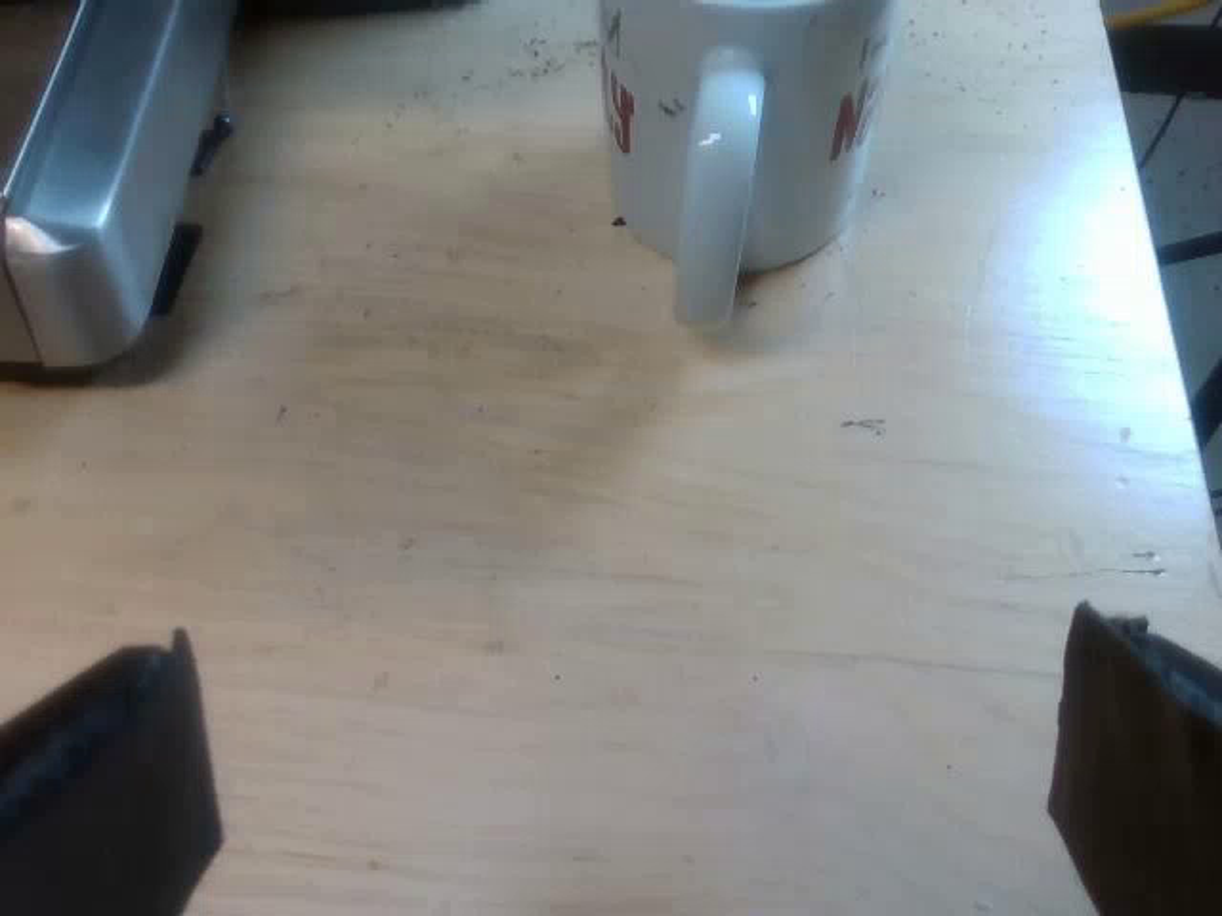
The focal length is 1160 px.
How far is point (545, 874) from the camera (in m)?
0.27
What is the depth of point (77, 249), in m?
0.30
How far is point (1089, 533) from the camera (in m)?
0.31
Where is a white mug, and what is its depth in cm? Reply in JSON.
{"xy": [766, 134], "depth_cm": 30.9}
